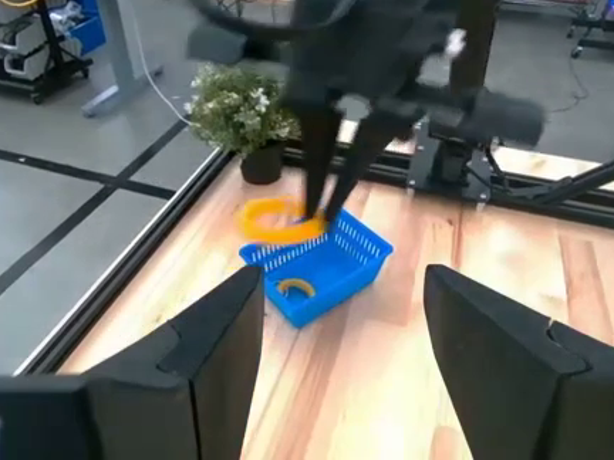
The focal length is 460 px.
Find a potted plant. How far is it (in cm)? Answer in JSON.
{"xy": [239, 119], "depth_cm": 63.1}
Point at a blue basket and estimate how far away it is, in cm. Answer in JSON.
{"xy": [337, 261], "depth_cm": 60.5}
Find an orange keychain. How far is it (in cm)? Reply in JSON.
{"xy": [303, 232], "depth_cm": 27.2}
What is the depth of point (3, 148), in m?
2.365
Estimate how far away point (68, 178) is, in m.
2.178
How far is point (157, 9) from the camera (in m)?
3.760
